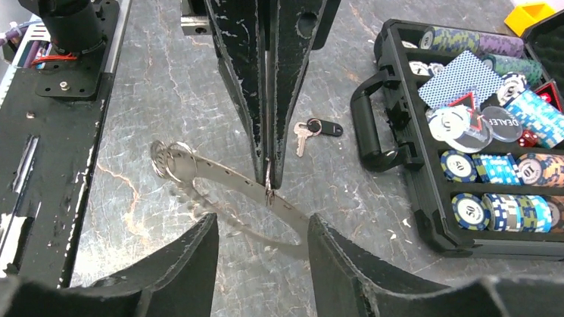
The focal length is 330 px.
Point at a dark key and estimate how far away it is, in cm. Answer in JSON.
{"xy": [331, 128], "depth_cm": 42.3}
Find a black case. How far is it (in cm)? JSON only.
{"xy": [556, 38], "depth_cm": 46.4}
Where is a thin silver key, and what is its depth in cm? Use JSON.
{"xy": [302, 132], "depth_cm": 41.8}
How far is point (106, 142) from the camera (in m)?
0.382
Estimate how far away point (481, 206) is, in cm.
33.0
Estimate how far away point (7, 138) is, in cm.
36.7
